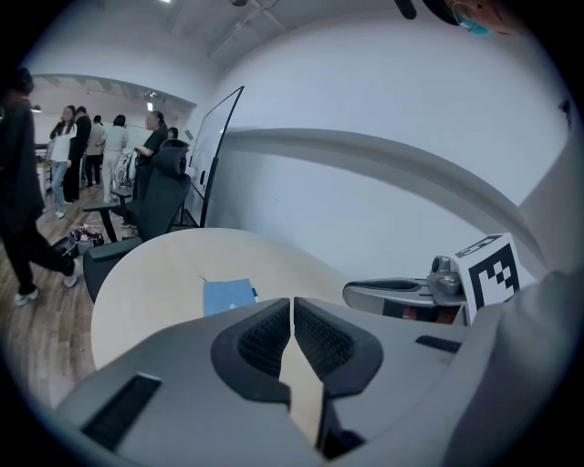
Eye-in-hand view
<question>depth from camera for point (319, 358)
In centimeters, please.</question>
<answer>7.3 centimeters</answer>
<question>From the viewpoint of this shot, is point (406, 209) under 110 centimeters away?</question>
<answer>yes</answer>
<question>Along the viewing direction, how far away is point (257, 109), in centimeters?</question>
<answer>106.5 centimeters</answer>
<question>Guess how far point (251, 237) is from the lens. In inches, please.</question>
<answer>35.7 inches</answer>
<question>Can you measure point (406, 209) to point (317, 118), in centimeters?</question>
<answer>78.7 centimeters</answer>
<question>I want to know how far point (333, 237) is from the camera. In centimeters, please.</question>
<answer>89.0 centimeters</answer>
